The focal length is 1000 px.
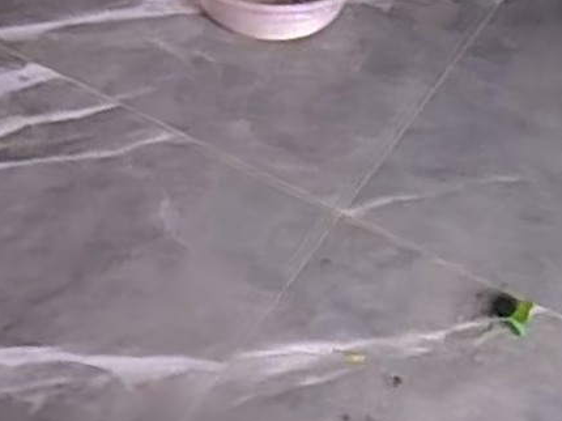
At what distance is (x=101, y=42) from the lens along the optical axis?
1251mm

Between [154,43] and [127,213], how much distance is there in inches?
10.74

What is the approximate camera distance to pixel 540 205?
45.11 inches

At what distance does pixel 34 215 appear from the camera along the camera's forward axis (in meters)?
1.076

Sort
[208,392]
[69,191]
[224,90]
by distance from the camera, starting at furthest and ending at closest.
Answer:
[224,90]
[69,191]
[208,392]

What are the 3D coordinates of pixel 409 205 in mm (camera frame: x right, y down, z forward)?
(145, -5, 1136)

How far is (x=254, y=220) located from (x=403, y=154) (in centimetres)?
20.7

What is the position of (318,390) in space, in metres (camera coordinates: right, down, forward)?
(0.036, 0.174, 0.968)

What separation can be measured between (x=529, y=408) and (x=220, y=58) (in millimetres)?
574

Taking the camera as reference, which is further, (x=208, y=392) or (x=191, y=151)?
(x=191, y=151)

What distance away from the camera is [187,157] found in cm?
115.1

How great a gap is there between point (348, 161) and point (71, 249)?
340 mm

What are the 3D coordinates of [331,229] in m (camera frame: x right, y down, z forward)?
(0.055, 0.021, 1.106)

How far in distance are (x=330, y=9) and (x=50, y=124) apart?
386 millimetres

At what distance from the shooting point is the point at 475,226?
1134mm

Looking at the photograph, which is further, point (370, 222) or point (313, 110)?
point (313, 110)

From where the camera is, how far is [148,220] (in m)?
1.095

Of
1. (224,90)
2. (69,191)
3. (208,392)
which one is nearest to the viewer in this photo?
(208,392)

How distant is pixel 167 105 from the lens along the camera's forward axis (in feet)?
3.915

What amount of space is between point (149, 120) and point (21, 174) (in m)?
0.168

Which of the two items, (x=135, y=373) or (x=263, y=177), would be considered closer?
(x=135, y=373)

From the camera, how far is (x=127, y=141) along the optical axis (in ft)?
3.771

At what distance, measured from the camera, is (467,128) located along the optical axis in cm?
123.3
